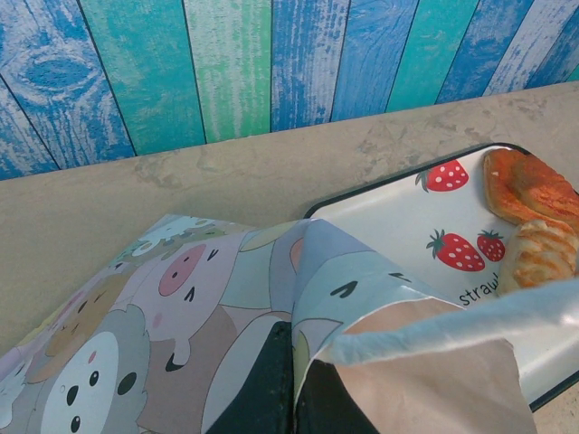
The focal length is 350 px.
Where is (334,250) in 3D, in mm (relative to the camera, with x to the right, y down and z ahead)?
(15, 12, 125)

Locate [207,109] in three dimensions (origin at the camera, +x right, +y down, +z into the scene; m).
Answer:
(-0.109, -0.140, 0.459)

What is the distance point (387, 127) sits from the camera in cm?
52.2

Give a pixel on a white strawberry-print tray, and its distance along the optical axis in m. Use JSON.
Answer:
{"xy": [407, 218], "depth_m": 0.421}

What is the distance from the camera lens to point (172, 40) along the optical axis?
38.0 centimetres

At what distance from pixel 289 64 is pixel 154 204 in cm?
24.1

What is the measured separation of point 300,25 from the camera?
16.27 inches

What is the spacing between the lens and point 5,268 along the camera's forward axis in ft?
1.164

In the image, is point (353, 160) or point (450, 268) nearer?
point (450, 268)

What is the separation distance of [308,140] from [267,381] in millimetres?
452

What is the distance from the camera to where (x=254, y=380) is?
2.52 inches

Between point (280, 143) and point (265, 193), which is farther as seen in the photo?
point (280, 143)

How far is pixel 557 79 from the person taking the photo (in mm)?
634

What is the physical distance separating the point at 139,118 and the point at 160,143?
4.5 cm

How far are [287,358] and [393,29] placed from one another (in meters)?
0.489

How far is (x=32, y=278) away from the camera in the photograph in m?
0.350

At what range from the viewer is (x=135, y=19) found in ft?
1.160

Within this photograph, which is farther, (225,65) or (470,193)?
(470,193)
